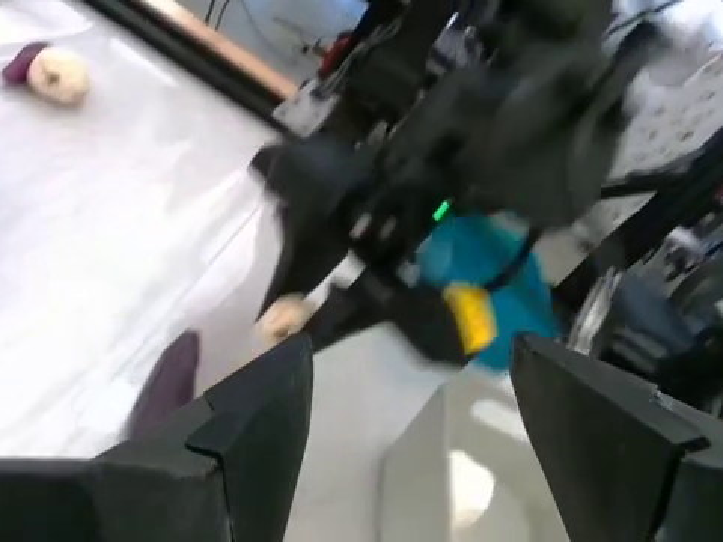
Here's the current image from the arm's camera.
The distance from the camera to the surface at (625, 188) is 54.4 centimetres.
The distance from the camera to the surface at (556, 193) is 20.4 centimetres.
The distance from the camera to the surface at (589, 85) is 19.4 centimetres.
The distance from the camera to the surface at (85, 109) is 41.9 centimetres.
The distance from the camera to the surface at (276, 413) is 7.8 centimetres.
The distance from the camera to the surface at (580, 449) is 7.7 centimetres.
